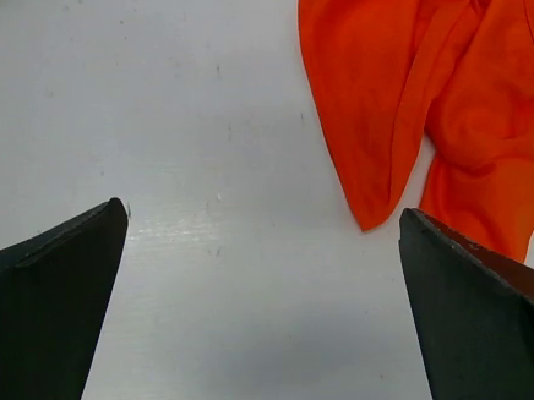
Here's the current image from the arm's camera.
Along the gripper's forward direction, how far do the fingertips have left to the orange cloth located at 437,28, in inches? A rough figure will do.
11 inches
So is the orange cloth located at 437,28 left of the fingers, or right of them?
Right
